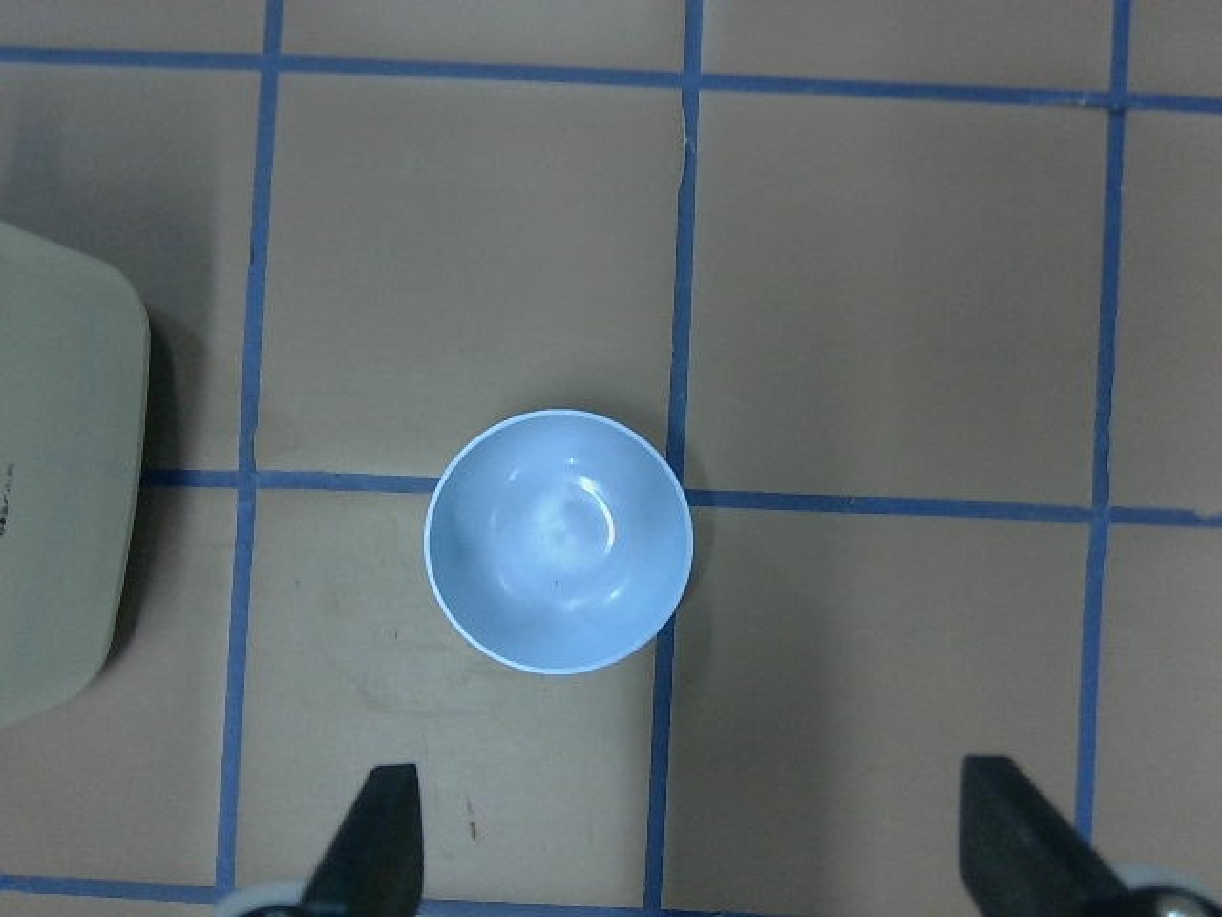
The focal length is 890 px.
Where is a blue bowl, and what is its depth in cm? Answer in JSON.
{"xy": [558, 526], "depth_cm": 49.0}
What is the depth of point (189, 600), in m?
0.50
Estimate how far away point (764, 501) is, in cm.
49.8
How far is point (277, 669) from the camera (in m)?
0.50
